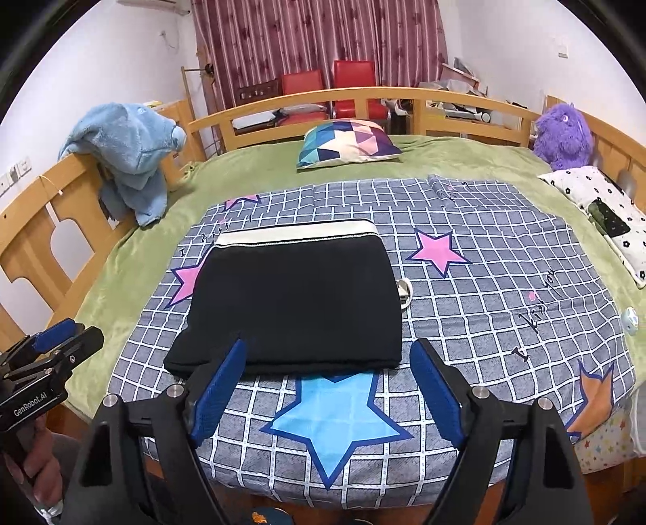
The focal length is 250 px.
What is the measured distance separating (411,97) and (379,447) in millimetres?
1214

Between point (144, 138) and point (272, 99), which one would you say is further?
point (272, 99)

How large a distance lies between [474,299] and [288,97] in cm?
106.9

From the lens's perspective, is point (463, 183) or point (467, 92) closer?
point (463, 183)

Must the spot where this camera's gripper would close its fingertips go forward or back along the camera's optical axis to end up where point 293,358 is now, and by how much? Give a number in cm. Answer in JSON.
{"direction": "forward", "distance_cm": 15.3}

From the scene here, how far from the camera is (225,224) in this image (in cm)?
57.5

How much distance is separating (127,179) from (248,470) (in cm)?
88.6

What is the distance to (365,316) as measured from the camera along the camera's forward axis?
0.311 m

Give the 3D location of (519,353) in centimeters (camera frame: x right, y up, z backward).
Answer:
(27.5, -11.3, -26.6)

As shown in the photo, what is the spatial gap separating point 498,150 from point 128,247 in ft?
5.126

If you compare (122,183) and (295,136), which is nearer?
(122,183)

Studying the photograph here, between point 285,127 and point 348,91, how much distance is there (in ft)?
1.109

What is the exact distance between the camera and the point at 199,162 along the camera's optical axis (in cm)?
107.4

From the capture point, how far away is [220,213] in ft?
2.121

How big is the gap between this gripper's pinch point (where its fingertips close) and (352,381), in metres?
0.187

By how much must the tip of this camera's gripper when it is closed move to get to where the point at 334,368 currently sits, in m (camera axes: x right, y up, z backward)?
(0.008, -0.076, -0.156)

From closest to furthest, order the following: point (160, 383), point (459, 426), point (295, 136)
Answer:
point (459, 426) < point (160, 383) < point (295, 136)

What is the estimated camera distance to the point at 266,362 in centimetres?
28.6

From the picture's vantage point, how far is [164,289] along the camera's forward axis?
45.1 centimetres

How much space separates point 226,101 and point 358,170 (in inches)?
83.14

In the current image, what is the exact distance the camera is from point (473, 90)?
52.55 inches

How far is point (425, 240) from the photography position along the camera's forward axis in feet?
1.514

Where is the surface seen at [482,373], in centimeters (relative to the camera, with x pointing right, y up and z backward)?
(20.3, -12.9, -26.3)

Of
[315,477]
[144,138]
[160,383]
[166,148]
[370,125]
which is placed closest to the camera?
[315,477]

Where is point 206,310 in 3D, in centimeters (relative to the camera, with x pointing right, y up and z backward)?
(-18.2, -5.3, -34.3)

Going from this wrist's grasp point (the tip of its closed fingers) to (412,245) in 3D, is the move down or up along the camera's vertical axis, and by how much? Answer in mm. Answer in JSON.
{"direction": "up", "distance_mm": 93}

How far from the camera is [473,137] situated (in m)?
0.969
